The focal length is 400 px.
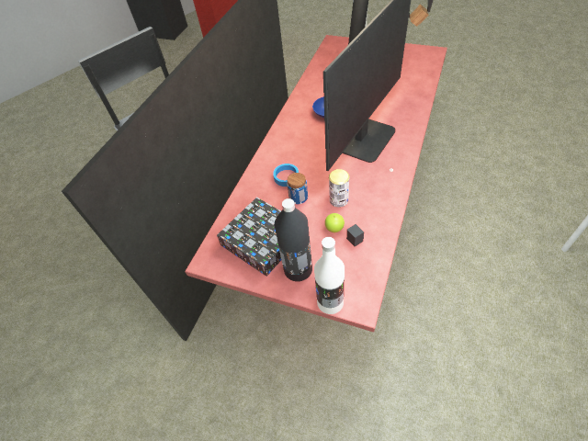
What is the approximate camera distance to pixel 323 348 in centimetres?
185.3

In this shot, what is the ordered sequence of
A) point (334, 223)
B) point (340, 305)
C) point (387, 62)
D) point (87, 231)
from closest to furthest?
point (340, 305) → point (334, 223) → point (387, 62) → point (87, 231)

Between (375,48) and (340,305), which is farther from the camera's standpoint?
(375,48)

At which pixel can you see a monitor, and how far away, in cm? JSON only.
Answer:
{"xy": [364, 86], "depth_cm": 131.3}

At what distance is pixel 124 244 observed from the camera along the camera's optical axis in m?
1.35

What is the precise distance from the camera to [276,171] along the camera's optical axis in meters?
1.46

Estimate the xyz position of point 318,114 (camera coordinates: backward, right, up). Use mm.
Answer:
(-1614, 98, 428)

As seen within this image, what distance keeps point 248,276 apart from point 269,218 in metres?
0.20

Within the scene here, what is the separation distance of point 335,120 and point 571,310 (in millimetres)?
1518

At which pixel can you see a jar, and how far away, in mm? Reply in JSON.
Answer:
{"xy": [297, 187], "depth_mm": 1310}

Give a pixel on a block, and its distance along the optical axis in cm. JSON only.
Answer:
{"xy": [355, 235], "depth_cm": 121.7}

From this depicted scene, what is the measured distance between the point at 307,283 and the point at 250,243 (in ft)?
0.69

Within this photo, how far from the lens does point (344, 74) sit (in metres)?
1.14

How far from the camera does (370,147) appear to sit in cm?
150.6

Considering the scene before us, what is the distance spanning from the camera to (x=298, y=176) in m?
1.32

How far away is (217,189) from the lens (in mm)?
1879

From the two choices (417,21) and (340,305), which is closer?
(340,305)

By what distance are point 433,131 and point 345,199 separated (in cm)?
164.0

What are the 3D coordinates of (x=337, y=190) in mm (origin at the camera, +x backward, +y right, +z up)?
(-1285, 140, 95)

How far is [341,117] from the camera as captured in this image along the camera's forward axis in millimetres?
1245
